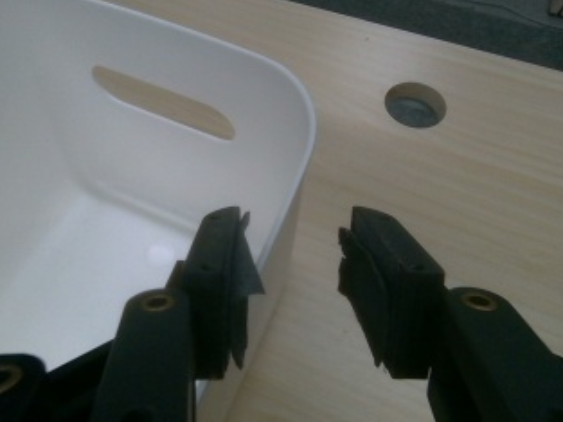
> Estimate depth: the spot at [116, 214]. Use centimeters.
about 26.9 cm
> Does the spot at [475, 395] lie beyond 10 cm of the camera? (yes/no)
no
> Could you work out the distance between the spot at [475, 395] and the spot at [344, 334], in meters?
about 0.192 m
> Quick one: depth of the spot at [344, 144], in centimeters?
about 30.8 cm
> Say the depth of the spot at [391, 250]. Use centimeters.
about 8.0 cm
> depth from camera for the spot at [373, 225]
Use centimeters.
about 9.0 cm
